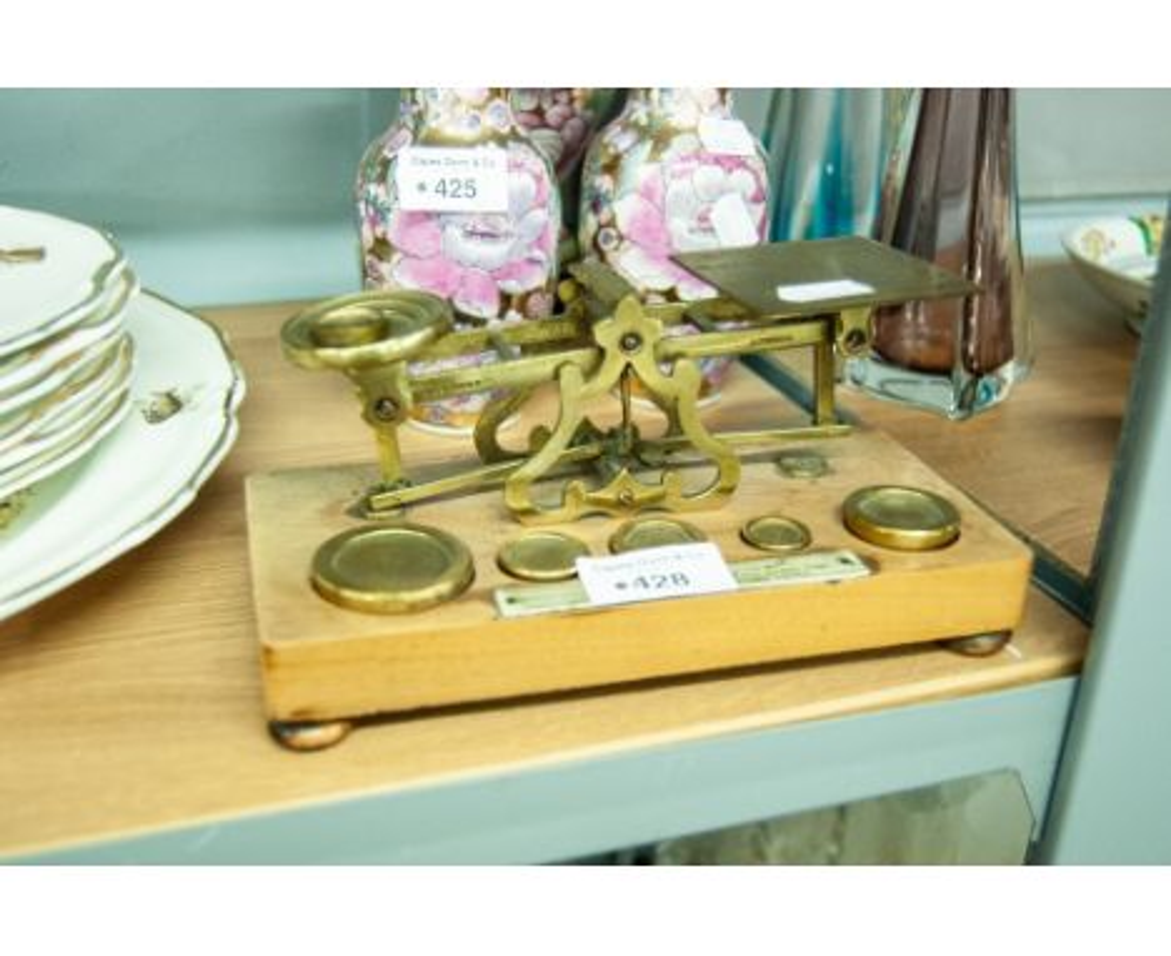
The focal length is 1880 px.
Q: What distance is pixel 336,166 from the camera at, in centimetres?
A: 85.9
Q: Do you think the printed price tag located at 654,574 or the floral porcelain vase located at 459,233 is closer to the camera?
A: printed price tag
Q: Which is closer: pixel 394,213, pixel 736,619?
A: pixel 736,619
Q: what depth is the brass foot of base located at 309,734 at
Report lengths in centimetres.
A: 53.2
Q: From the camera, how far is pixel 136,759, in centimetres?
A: 53.0
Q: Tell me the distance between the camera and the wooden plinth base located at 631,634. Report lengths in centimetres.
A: 54.5
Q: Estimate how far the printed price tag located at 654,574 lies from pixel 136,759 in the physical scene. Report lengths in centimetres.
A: 15.7
